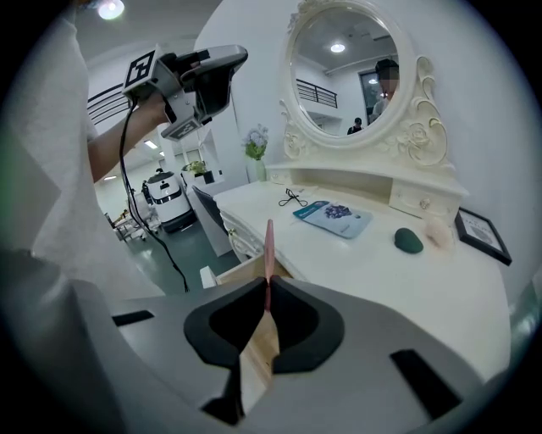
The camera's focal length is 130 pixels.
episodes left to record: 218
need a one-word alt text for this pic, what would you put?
Vanity
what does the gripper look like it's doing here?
holding a thin item by the vanity
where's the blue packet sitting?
The blue packet is on top of the white dressing table.
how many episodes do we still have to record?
218 episodes
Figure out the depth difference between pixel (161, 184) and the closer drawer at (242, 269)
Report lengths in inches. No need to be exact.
62 in
